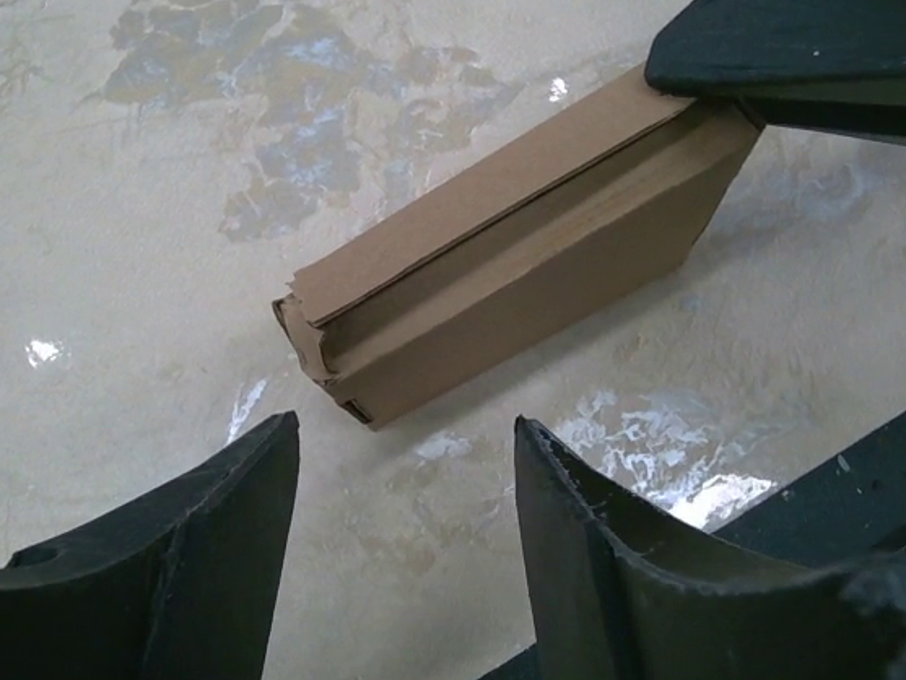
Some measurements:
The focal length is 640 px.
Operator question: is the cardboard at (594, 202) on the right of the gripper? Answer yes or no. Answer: Yes.
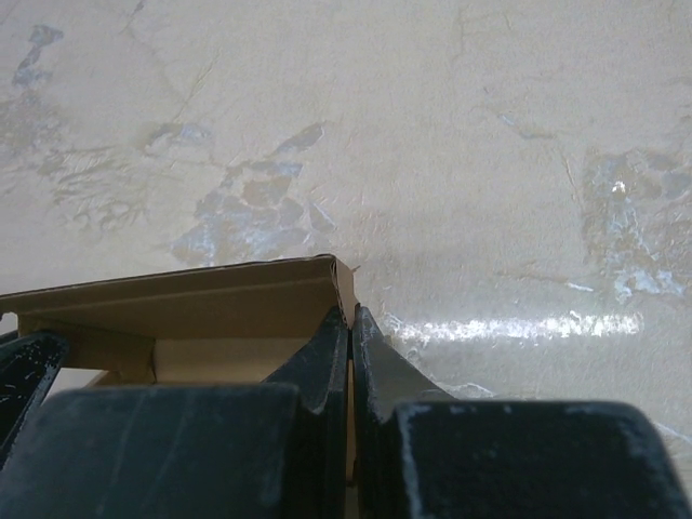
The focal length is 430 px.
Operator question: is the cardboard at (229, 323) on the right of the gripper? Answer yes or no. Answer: No.
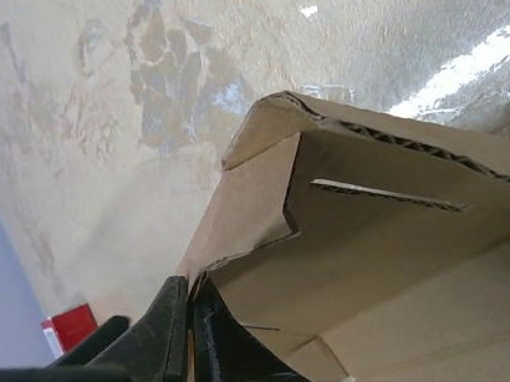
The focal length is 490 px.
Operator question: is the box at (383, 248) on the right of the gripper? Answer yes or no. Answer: Yes.
